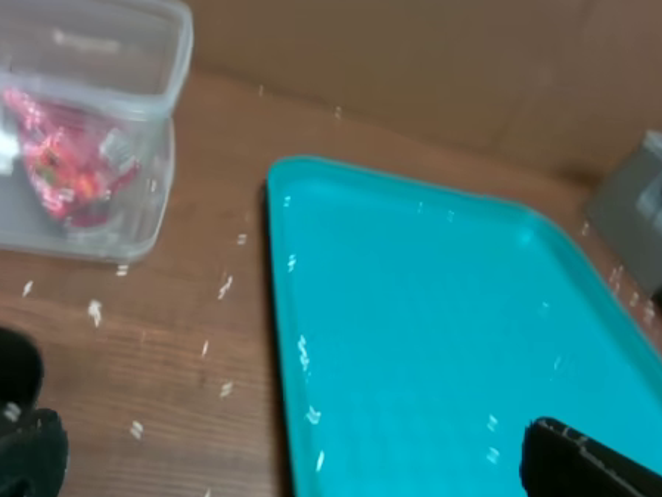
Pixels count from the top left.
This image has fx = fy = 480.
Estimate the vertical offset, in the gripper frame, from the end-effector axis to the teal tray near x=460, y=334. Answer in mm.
down 114 mm

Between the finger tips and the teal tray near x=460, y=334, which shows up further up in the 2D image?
the teal tray near x=460, y=334

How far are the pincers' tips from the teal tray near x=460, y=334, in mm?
261 mm

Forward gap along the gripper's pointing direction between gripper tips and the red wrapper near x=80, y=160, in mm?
205 mm

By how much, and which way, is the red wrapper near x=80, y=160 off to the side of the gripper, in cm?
left 12.5 cm

